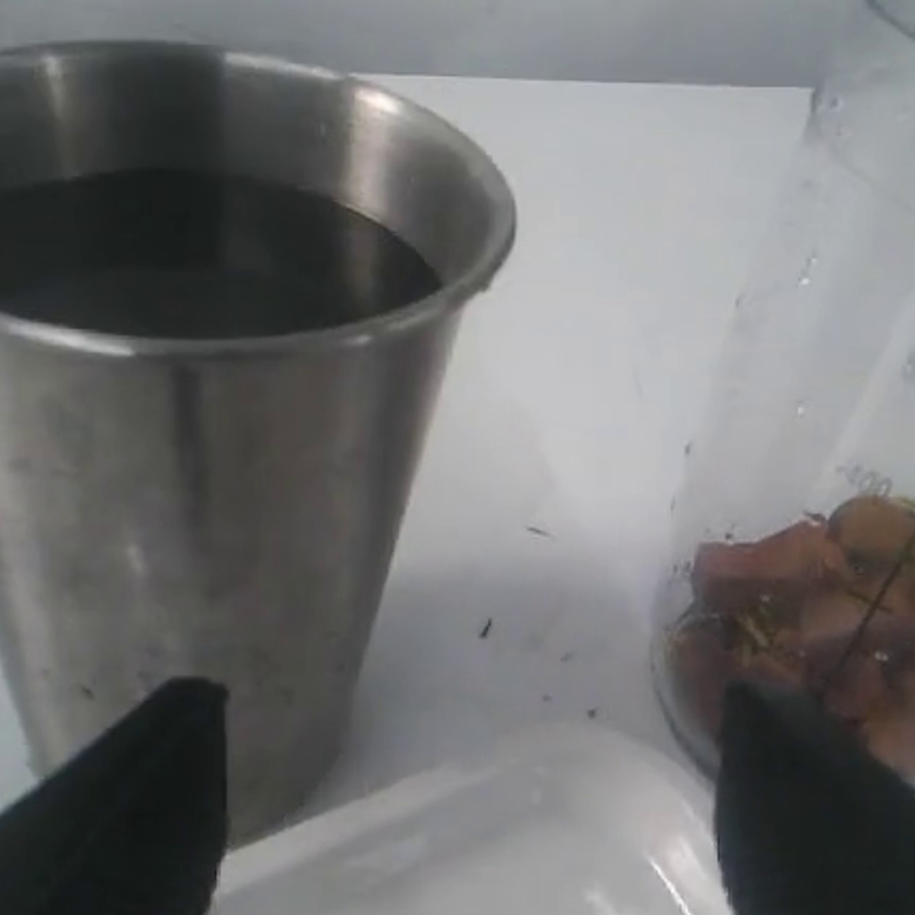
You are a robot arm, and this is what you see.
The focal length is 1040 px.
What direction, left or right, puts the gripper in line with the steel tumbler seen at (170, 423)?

From what I can see, left.

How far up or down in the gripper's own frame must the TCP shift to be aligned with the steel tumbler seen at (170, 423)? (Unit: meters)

Shift 0.034 m up.

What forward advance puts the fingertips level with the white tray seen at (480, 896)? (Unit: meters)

0.053 m ahead.

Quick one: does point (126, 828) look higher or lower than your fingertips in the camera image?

In the camera image, point (126, 828) appears lower than the fingertips.

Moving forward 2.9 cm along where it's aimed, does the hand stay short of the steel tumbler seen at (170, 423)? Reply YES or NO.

NO

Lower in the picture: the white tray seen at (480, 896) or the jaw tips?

The white tray seen at (480, 896) is lower in the picture.

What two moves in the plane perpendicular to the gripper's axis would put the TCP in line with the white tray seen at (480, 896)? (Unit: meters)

Move 0.003 m right and 0.072 m down.

